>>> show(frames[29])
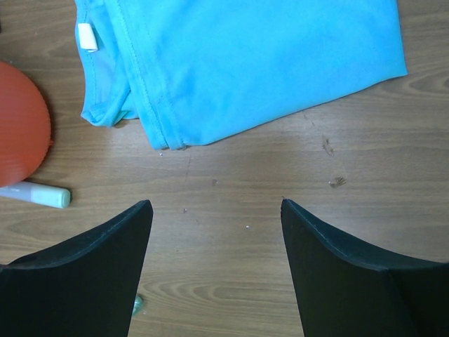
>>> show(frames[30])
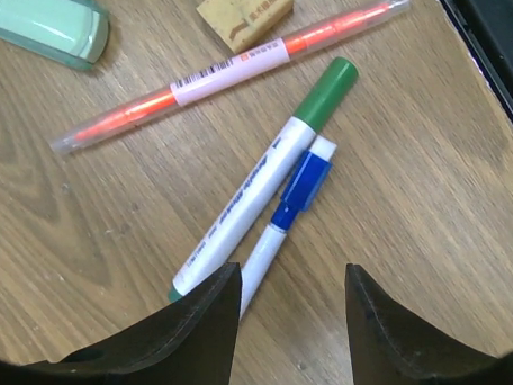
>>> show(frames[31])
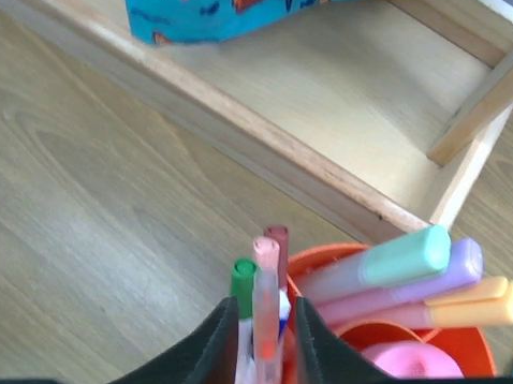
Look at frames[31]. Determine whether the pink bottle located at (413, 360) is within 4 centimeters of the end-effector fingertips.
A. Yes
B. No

B

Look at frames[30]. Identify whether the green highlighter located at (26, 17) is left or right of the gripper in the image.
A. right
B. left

B

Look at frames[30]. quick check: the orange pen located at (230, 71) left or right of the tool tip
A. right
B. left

B

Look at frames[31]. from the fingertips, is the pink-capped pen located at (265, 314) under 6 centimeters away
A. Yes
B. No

A

